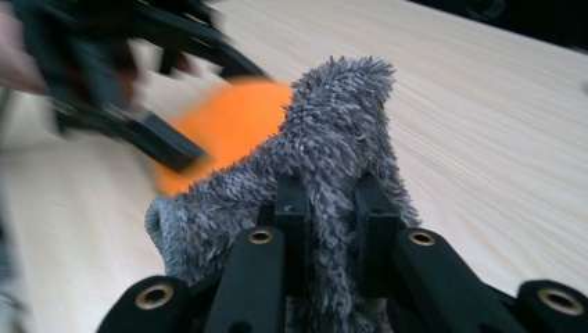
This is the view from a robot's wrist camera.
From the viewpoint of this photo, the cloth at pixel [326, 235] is seventy-nine millimetres away.
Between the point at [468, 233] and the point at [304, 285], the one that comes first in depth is the point at [304, 285].
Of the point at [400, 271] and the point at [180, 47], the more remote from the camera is the point at [180, 47].
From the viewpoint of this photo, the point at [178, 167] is one hundred fifty-two millimetres away.
